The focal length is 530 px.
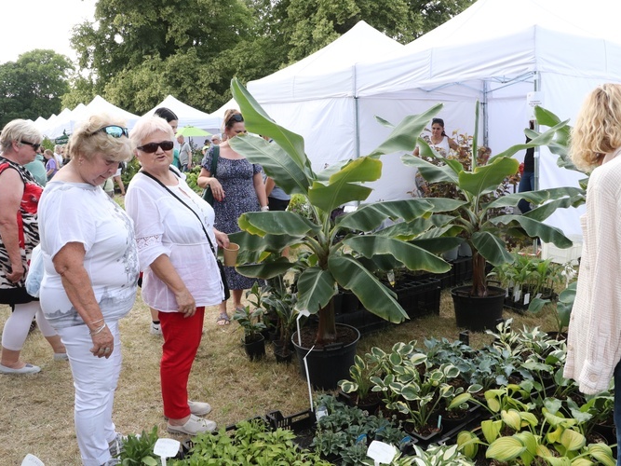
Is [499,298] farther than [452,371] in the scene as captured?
Yes

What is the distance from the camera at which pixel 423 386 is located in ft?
9.79

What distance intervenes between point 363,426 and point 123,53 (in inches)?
1179

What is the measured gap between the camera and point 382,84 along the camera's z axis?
854cm

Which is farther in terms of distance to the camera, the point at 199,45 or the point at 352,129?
the point at 199,45

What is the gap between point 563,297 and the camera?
3.37m

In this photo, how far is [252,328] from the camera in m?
4.38

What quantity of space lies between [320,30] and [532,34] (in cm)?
1640

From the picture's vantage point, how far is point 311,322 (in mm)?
4461

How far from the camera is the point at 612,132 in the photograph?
1.90m

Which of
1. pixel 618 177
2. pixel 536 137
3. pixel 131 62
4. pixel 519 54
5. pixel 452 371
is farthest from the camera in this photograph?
pixel 131 62

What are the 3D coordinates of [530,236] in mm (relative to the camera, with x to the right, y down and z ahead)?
(1789, 27, 4292)

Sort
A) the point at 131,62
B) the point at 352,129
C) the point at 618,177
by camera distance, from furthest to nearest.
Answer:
the point at 131,62, the point at 352,129, the point at 618,177

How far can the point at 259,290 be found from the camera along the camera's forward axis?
4.75 m

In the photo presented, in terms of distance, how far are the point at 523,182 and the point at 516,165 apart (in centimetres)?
393

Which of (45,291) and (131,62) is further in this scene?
(131,62)

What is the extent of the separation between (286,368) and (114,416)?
130 centimetres

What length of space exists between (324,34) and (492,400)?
20.8m

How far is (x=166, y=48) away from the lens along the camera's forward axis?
28.9 meters

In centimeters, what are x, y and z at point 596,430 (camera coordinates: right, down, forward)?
(149, 103, 276)

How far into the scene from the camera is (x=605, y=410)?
8.95 feet

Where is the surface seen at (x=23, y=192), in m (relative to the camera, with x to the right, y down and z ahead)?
(-2.08, -0.29, 3.83)

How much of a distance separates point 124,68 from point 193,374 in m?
27.4
